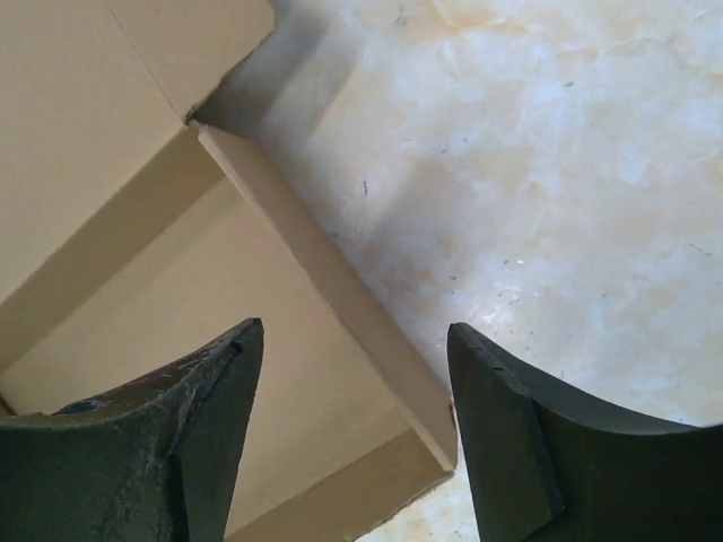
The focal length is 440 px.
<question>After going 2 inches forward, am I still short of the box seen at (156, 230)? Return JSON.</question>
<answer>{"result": true}</answer>
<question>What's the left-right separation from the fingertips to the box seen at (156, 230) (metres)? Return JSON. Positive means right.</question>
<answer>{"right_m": -0.112}</answer>
